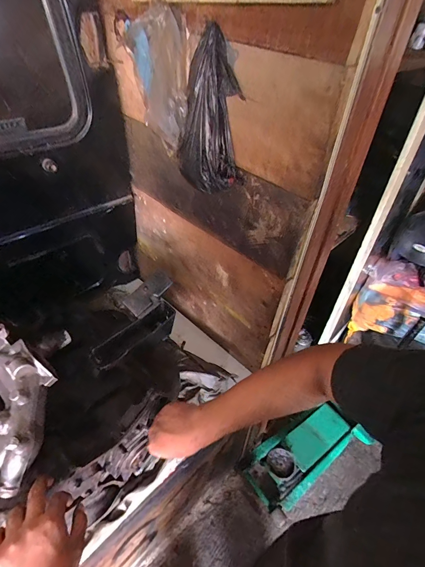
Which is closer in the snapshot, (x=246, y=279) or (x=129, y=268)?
(x=246, y=279)

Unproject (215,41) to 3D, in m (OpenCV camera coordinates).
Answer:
(0.004, -0.386, 0.508)

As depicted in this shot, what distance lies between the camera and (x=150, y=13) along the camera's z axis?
53.8cm

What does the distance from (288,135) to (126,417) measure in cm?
53.5

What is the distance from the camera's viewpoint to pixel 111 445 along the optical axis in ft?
1.790

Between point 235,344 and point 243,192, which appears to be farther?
point 235,344

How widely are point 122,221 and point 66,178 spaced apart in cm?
23.4

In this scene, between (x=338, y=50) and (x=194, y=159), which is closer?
(x=338, y=50)

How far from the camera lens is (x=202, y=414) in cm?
48.0

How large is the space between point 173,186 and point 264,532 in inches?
49.19

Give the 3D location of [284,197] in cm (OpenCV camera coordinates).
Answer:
(12.7, -15.2, 56.3)

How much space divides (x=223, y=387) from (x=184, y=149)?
556 millimetres

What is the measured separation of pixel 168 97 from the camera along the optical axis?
0.566 meters

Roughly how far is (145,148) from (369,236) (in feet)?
2.592

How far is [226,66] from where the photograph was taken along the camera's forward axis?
0.510 metres

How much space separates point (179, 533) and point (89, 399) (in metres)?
0.880

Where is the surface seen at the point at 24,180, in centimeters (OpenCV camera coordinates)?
(-40.5, -22.1, 68.6)

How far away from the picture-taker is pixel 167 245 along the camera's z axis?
3.004 feet

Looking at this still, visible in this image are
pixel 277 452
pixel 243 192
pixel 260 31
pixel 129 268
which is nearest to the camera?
pixel 260 31

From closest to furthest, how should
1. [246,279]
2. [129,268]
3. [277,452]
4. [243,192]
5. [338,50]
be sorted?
[338,50] < [243,192] < [246,279] < [129,268] < [277,452]

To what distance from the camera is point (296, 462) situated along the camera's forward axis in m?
1.190

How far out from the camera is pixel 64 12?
573mm

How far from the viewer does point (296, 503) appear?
1220 millimetres
